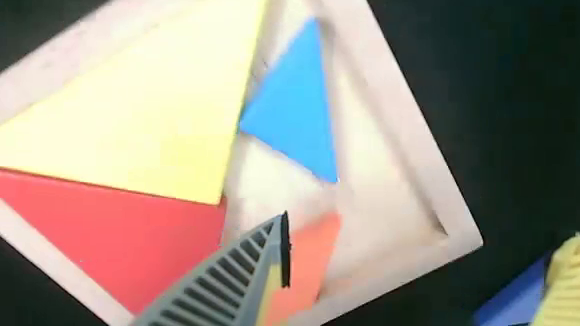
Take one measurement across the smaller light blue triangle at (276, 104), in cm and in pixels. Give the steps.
Real span ≈ 2.3 cm
Edges: (244, 108), (327, 99)
Apparent span = √((327 − 244)² + (108 − 99)²) = 83 px
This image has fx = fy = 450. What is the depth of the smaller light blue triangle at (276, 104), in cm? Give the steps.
Depth = focal length × real span ÷ apparent span = 450 × 2.3 ÷ 83 = 12.5 cm
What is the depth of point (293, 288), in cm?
15.7
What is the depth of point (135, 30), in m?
0.11
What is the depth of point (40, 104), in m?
0.12
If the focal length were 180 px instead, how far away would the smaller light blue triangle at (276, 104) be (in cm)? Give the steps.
Depth = focal length × real span ÷ apparent span = 180 × 2.3 ÷ 83 = 5.0 cm
